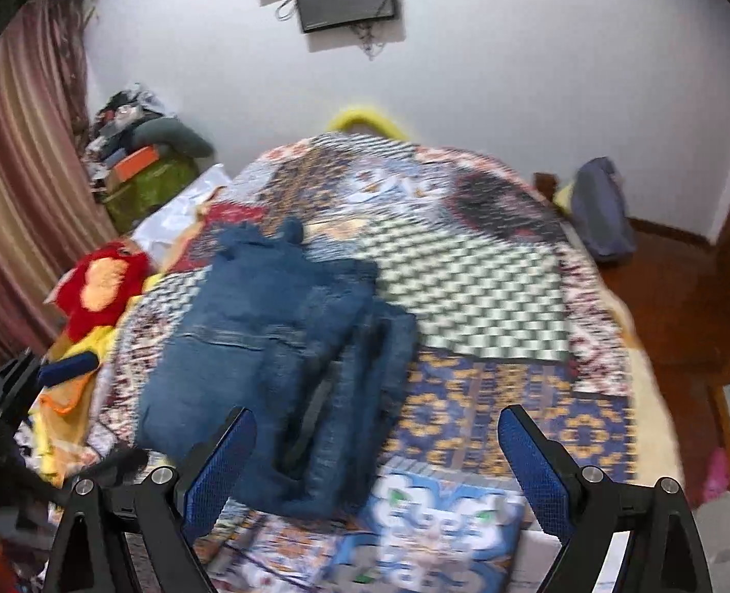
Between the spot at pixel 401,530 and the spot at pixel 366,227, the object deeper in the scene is the spot at pixel 366,227.
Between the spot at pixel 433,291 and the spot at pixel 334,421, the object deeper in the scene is the spot at pixel 433,291.
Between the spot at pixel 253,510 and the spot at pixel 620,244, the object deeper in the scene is the spot at pixel 620,244.
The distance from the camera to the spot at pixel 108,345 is 42.8 cm.
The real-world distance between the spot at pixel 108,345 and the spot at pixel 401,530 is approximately 55.7 cm.
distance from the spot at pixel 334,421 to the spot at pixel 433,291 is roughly 21.0 cm
